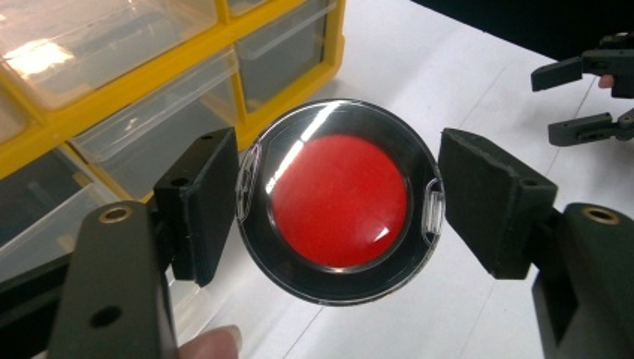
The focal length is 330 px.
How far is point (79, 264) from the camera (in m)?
0.058
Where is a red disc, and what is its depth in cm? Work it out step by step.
Position in the image: (337, 186)
Edge pixels: (272, 201), (405, 201)
Size in pixels = 405 - 272 = 133 px
Physical size ~ 3.6 cm
Distance = focal length * physical size / size in pixels = 330 * 3.6 / 133 = 8.9 cm
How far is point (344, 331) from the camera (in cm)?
22.6
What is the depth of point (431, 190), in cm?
8.8
